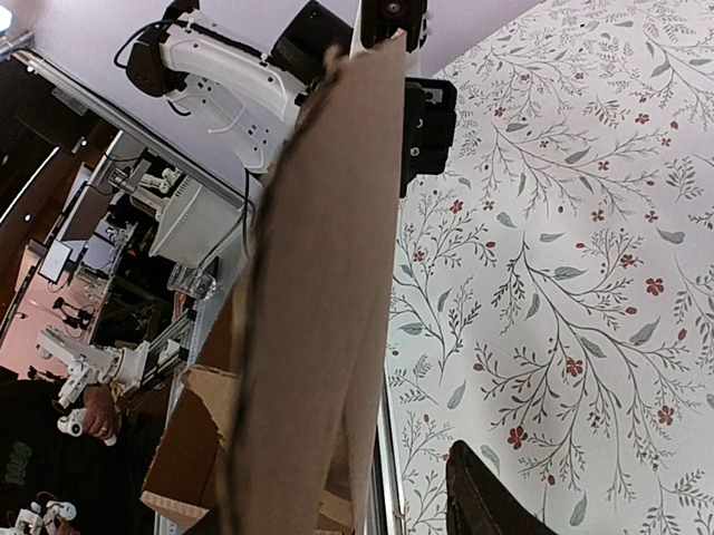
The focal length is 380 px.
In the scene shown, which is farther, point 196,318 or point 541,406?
point 196,318

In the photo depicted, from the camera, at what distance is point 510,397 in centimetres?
29.5

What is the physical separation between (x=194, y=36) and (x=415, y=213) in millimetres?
348

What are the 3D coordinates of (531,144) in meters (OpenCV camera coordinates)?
(0.208, -0.146, 0.411)

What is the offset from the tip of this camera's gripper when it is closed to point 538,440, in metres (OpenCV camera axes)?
(0.142, 0.087, 0.166)

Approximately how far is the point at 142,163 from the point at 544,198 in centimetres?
98.2

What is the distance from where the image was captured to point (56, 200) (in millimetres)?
3195

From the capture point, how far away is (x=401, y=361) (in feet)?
1.302

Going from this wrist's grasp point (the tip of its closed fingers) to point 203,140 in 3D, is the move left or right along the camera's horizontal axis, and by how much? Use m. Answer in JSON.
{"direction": "left", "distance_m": 0.355}

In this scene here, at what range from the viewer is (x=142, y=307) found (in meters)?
3.223

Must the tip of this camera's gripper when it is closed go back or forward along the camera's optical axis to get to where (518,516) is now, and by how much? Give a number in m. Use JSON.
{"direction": "back", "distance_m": 0.037}

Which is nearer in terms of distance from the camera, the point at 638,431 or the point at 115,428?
the point at 638,431

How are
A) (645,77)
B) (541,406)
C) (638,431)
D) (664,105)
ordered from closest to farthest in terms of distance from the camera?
(638,431), (541,406), (664,105), (645,77)

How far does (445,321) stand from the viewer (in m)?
0.384

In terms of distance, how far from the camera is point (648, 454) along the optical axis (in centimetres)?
19.3

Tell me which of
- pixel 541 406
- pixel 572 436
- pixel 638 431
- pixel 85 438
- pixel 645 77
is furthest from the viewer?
pixel 85 438

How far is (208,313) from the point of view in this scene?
32.54 inches

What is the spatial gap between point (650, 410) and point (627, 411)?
1.9cm

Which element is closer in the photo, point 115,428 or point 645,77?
point 645,77

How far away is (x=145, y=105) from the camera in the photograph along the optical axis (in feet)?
2.294

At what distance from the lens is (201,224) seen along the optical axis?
93.7 cm

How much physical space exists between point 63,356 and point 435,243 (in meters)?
1.022

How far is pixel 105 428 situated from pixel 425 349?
0.907 meters

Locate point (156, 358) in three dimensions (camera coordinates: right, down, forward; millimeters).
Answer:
(-549, 252, 915)

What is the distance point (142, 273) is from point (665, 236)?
12.793ft

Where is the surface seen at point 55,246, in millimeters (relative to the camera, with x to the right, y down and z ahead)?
(-2562, -159, 2507)

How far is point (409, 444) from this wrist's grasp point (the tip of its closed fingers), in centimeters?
27.7
